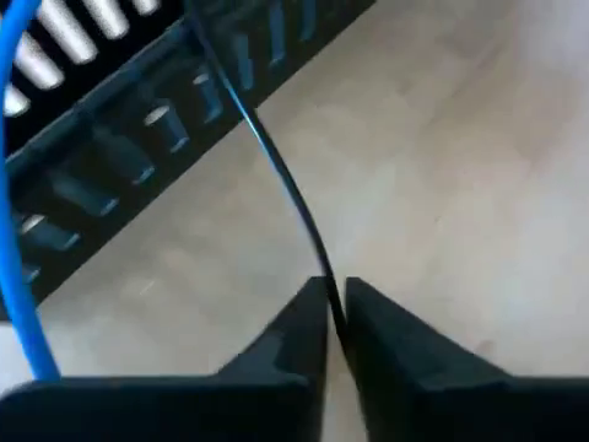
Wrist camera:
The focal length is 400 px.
Camera distance of the spot at pixel 500,260?
1: 10 cm
2: 14 cm
=> 2: 14 cm
For this image, determine the depth of the spot at pixel 236,237.
1: 14 cm
2: 4 cm
3: 7 cm
=> 1: 14 cm
Identify whichever of the spot at pixel 82,136 and the spot at pixel 155,133 lies farther from the camera.
1: the spot at pixel 155,133
2: the spot at pixel 82,136
=> 1: the spot at pixel 155,133
For this image, determine the depth of the spot at pixel 372,265.
1: 2 cm
2: 8 cm
3: 14 cm
4: 4 cm
=> 3: 14 cm
Work out how far the spot at pixel 374,255 is from the camera's viewpoint.
1: 10 cm
2: 14 cm
3: 7 cm
=> 2: 14 cm
Give me the depth of the spot at pixel 108,200.
1: 13 cm
2: 9 cm
=> 1: 13 cm
